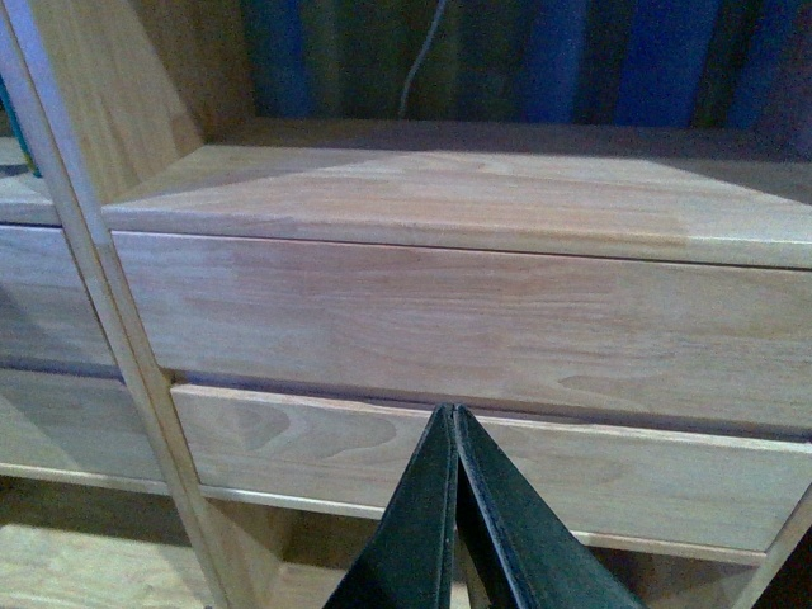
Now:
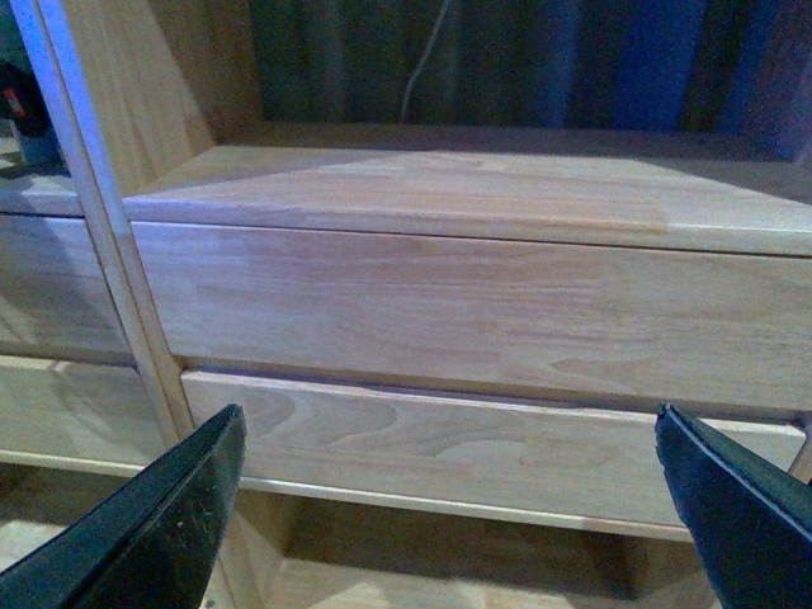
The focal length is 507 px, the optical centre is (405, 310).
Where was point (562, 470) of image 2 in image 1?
[569, 486]
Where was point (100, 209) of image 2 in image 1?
[79, 218]
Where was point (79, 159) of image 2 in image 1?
[53, 165]
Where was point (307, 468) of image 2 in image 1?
[303, 482]
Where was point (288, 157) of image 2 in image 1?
[280, 159]
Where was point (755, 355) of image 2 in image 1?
[776, 373]
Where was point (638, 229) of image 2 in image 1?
[655, 241]
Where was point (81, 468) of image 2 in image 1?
[70, 481]
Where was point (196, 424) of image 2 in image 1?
[186, 438]
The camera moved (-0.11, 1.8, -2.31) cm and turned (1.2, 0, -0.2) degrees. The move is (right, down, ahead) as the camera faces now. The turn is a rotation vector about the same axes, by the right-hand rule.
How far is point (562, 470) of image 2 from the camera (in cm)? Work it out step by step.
In image 1: (569, 486)
Lens distortion: small
Corrected for the turn = (569, 486) rotated by (-1.2, 0, 0.2) degrees = (570, 499)
Shift in y = 499 - 470 = 29 px
Pixels from centre = 499 - 310 = 189 px
Depth = (focal length * move down - pixels from centre * move ahead) / shift = (507 * 1.8 - 189 * (-2.31)) / 29 = (912.6 - (-436.59)) / 29 = 1349.19 / 29 = 46.5 cm
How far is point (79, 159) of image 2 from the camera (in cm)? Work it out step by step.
In image 1: (53, 165)
Lens distortion: small
Corrected for the turn = (53, 165) rotated by (-1.2, 0, 0.2) degrees = (56, 175)
Shift in x = 56 - 79 = -23 px
Pixels from centre = 56 - 405 = -349 px
Depth = (focal length * move right - pixels from centre * move ahead) / shift = (507 * (-0.11) - (-349) * (-2.31)) / (-23) = (-55.77 - 806.19) / (-23) = -861.96 / (-23) = 37.5 cm
